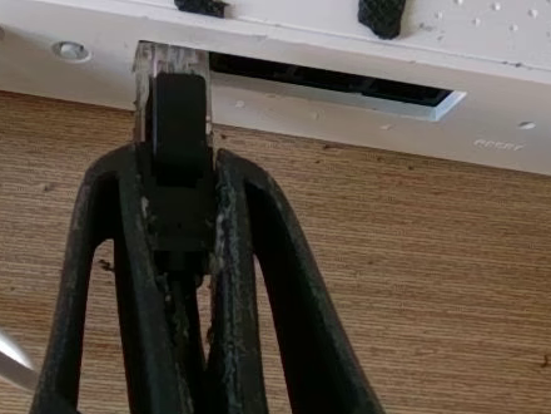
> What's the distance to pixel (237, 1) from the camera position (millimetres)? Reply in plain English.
The distance from the camera to pixel (237, 1) is 136 mm.
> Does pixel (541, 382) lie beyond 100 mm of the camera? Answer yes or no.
yes
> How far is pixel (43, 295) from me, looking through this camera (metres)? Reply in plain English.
Looking through the camera, pixel (43, 295) is about 0.150 m away.
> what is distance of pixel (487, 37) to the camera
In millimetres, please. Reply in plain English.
The depth of pixel (487, 37) is 147 mm.
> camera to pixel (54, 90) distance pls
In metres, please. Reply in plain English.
The camera is separated from pixel (54, 90) by 0.157 m.
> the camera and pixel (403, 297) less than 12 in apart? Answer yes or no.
yes
